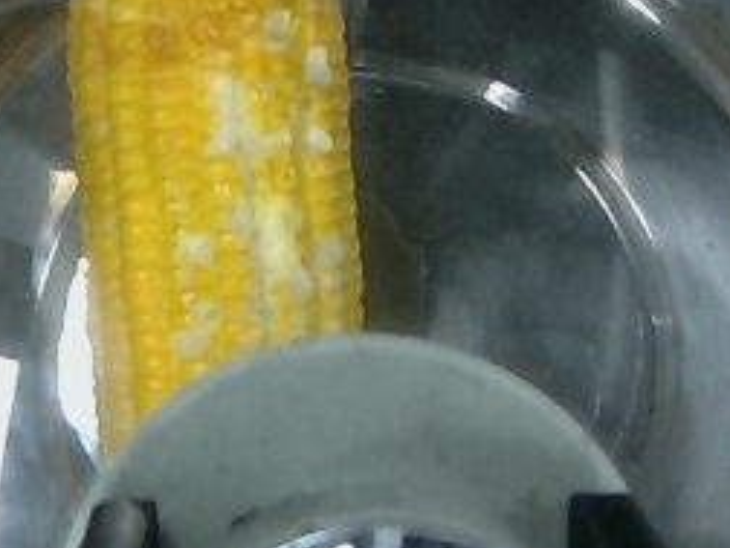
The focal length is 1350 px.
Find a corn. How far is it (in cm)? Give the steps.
Position in the image: (207, 42)
Edges: (82, 195), (347, 173)
Size in pixels = √((347 - 82)² + (195 - 173)²) = 266 px
Actual size ≈ 4.7 cm
Depth = focal length × actual size / size in pixels = 1350 × 4.7 / 266 = 23.9 cm
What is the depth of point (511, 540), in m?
0.134
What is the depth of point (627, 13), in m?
0.254
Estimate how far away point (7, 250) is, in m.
0.264
